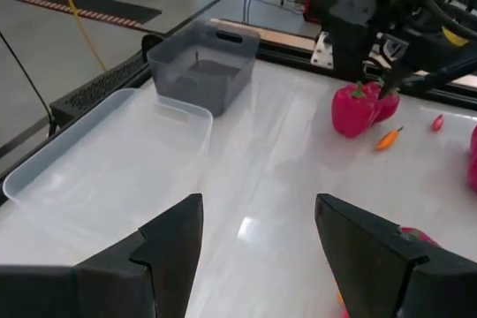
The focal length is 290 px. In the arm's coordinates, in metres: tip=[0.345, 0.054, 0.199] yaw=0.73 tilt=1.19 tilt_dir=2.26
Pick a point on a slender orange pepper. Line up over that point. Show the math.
Slender orange pepper: pixel (388, 140)
Where the gripper would land: below the image
Gap right in the image ≈ 0.243 m
Gap up in the image ≈ 0.284 m
Image right, in the arm's axes = (cos(yaw), sin(yaw)) = (cos(0.73), sin(0.73)) = (0.745, 0.667)
Image up, in the arm's axes = (-sin(yaw), cos(yaw)) = (-0.667, 0.745)
Move = gap right × image right + gap up × image up = 0.243 × (0.745, 0.667) + 0.284 × (-0.667, 0.745) = (-0.008, 0.374) m
New position = tip + move = (0.345, 0.054) + (-0.008, 0.374) = (0.337, 0.428) m
Length of the move = √((-0.008)² + 0.374²) = 0.374 m
Lined up before moving (within 0.02 m)? 0.374 ≥ 0.02, so no
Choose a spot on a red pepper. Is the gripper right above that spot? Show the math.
Red pepper: pixel (352, 109)
Where the gripper would land: below the image
Gap right in the image ≈ 0.178 m
Gap up in the image ≈ 0.301 m
Image right, in the arm's axes = (cos(yaw), sin(yaw)) = (cos(0.73), sin(0.73)) = (0.745, 0.667)
Image up, in the arm's axes = (-sin(yaw), cos(yaw)) = (-0.667, 0.745)
Move = gap right × image right + gap up × image up = 0.178 × (0.745, 0.667) + 0.301 × (-0.667, 0.745) = (-0.068, 0.343) m
New position = tip + move = (0.345, 0.054) + (-0.068, 0.343) = (0.277, 0.397) m
Length of the move = √((-0.068)² + 0.343²) = 0.350 m
Lined up (within 0.02 m)? 0.350 ≥ 0.02, so no
